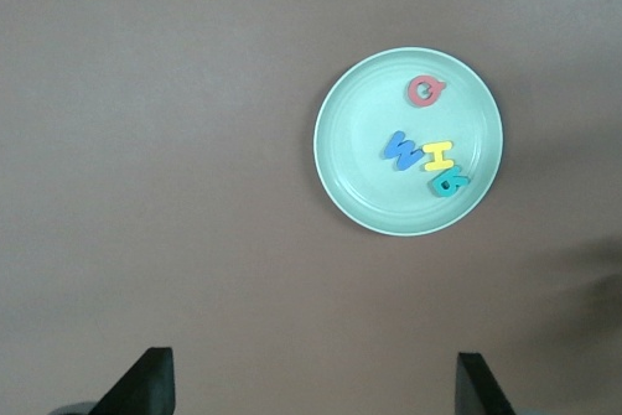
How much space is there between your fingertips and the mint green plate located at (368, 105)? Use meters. 0.388
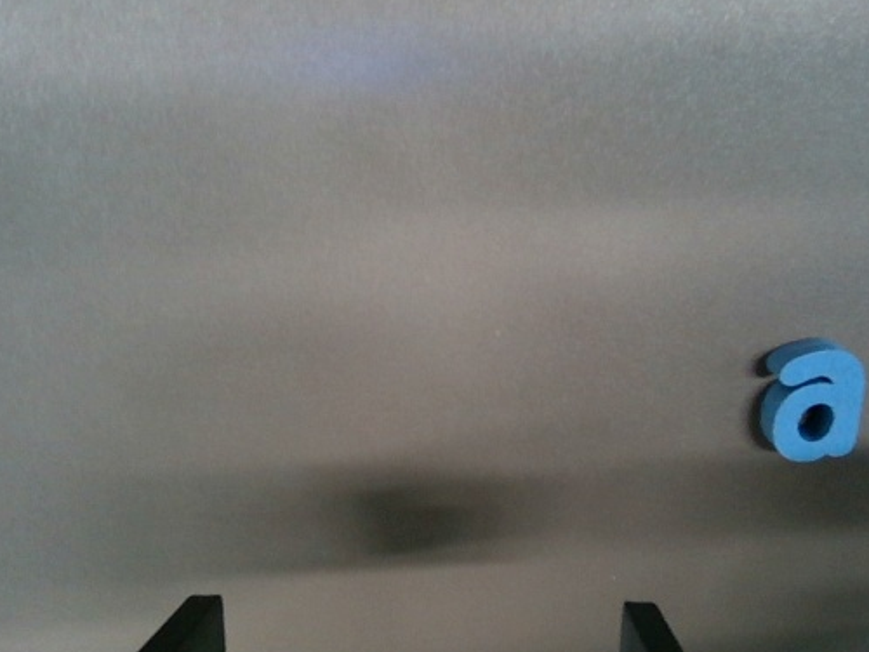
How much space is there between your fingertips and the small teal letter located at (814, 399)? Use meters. 0.117
